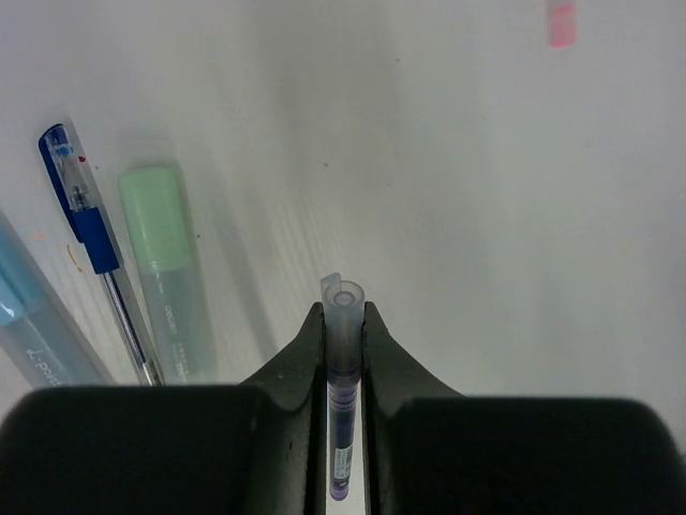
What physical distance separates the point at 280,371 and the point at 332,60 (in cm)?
17.7

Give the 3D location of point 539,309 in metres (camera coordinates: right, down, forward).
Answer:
(0.130, 0.034, 0.285)

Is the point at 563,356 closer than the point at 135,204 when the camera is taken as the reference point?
No

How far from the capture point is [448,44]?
232 millimetres

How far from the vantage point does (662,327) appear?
330 mm

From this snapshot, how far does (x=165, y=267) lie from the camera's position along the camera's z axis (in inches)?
7.61

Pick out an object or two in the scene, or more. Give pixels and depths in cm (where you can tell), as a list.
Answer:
- pink cap (560, 24): 25.3 cm
- pale-blue cap (13, 281): 17.5 cm
- blue pen (94, 225): 18.8 cm
- purple pen (341, 430)
- green cap (159, 230): 19.3 cm

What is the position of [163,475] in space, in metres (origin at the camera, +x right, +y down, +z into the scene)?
(-0.014, 0.016, 0.031)

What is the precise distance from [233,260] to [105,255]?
5.7 centimetres

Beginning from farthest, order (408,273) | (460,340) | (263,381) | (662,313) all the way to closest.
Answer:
(662,313)
(460,340)
(408,273)
(263,381)

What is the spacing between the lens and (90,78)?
0.181 metres

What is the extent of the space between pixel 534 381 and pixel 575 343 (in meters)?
0.042

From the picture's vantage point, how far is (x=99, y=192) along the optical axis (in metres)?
0.188

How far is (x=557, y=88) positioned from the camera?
0.260m

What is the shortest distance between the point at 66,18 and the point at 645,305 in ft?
1.311

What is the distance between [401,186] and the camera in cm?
23.7

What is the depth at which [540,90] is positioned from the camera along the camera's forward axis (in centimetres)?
25.6

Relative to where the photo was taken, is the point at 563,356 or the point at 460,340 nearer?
the point at 460,340
